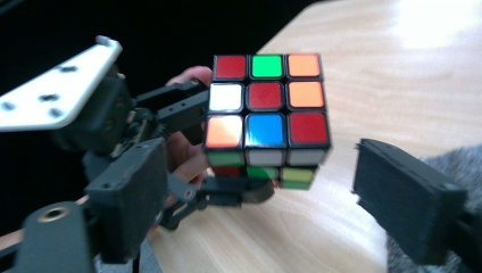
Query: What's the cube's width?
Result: Close to 5.5 centimeters.
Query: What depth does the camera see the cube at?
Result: It's about 11.4 centimeters away.
